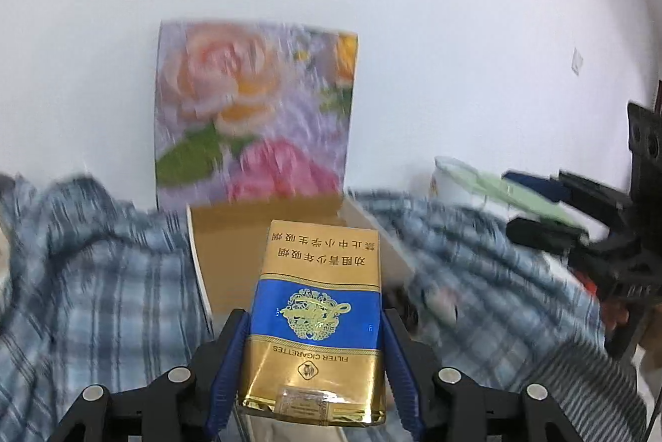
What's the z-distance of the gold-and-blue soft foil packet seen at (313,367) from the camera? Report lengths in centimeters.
Depth: 9.8cm.
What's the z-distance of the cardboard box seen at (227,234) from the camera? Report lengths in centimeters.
Depth: 40.1cm.
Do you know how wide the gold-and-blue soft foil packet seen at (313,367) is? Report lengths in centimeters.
I'd put it at 4.8cm.
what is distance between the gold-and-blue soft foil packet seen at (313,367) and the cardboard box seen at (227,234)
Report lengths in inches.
About 12.9in apart.
